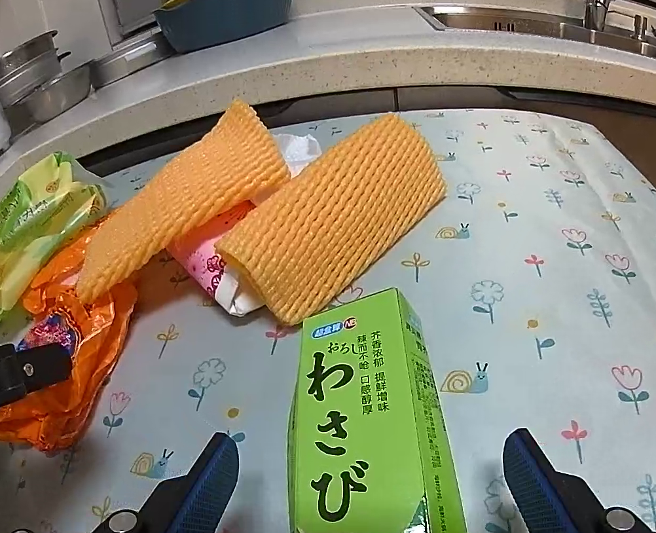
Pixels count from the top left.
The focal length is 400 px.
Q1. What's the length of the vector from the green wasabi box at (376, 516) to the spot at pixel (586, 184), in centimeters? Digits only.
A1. 26.2

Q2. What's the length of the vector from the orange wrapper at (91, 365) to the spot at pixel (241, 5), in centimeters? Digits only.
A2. 65.8

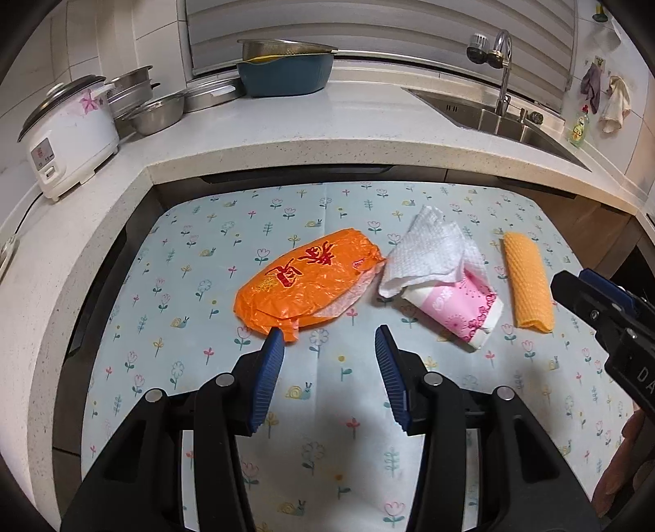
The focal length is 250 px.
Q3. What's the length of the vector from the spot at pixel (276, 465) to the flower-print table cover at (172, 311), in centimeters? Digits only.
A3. 18.3

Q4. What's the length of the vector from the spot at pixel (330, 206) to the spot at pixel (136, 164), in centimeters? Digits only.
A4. 35.6

